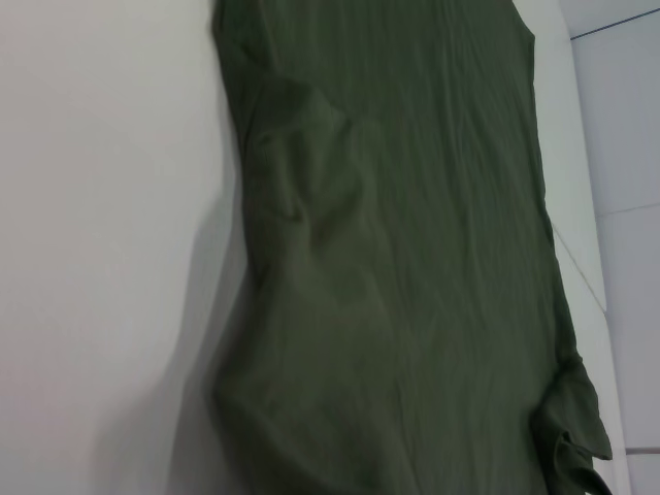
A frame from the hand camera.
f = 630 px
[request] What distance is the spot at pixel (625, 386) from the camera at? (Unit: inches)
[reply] Around 36.5 in
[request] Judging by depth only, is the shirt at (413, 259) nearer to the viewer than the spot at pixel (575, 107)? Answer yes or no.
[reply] Yes
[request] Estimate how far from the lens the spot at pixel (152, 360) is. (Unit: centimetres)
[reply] Around 17.3 cm
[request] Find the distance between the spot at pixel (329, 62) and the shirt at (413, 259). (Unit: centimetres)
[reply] Around 11.3 cm
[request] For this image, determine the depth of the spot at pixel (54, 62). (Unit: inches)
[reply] Around 6.5 in
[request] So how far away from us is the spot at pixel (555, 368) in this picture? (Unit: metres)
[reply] Around 0.571 m
